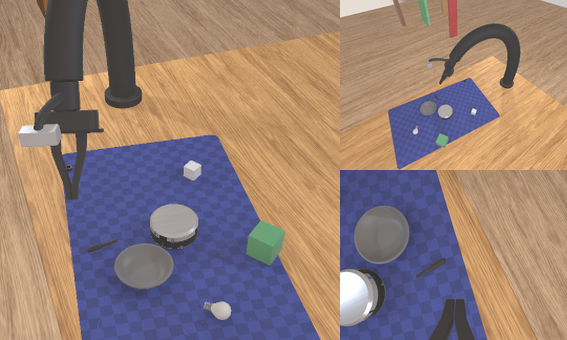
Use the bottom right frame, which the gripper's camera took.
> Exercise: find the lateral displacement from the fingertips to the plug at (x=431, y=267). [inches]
It comes to 1.7 in left.
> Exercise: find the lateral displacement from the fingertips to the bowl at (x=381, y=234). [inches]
It comes to 5.4 in left.
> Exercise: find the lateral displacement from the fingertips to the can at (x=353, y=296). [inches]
It comes to 6.1 in left.
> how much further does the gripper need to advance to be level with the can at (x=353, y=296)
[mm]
Approximately 46 mm.
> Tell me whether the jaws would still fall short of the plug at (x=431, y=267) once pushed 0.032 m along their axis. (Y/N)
Y
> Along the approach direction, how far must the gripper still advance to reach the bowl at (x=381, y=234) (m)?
Around 0.121 m to go.
